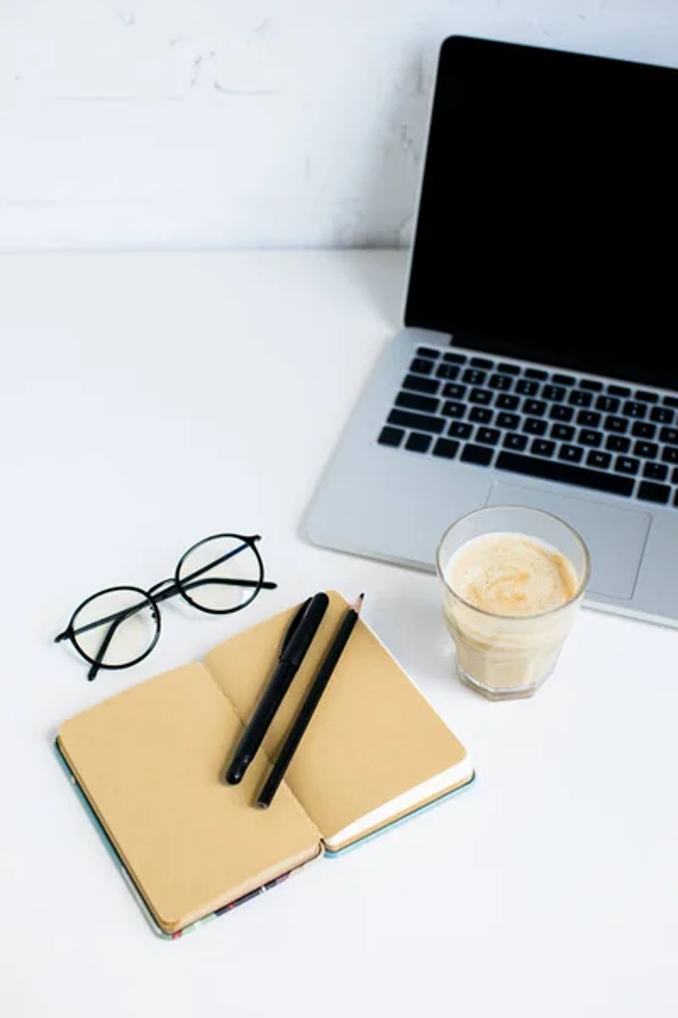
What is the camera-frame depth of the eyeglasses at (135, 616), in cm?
79.3
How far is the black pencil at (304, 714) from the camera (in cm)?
69.8
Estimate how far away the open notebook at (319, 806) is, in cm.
67.8
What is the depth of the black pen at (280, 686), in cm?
71.1
